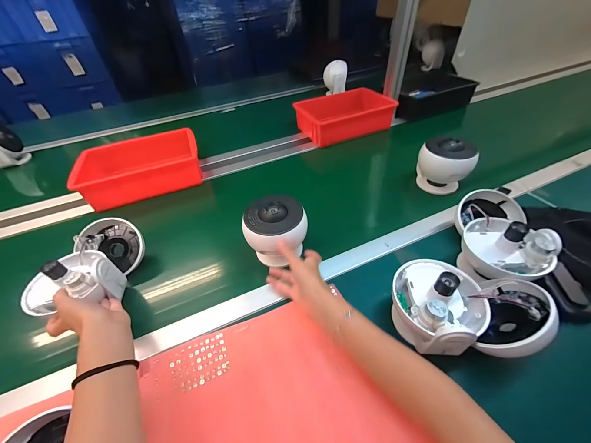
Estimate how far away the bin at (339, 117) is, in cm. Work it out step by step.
Edges: (297, 127), (398, 104)
True size ≈ 35.8 cm
Size in pixels = √((398 - 297)² + (127 - 104)²) = 104 px
Focal length ≈ 250 px
Depth = focal length × true size / size in pixels = 250 × 35.8 / 104 = 86.1 cm
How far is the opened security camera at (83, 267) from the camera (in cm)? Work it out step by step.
Edges: (31, 316), (130, 222)
True size ≈ 23.9 cm
Size in pixels = √((130 - 31)² + (316 - 222)²) = 137 px
Depth = focal length × true size / size in pixels = 250 × 23.9 / 137 = 43.6 cm
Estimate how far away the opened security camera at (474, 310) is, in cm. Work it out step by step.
Edges: (391, 306), (558, 312)
True size ≈ 23.0 cm
Size in pixels = √((558 - 391)² + (312 - 306)²) = 167 px
Depth = focal length × true size / size in pixels = 250 × 23.0 / 167 = 34.4 cm
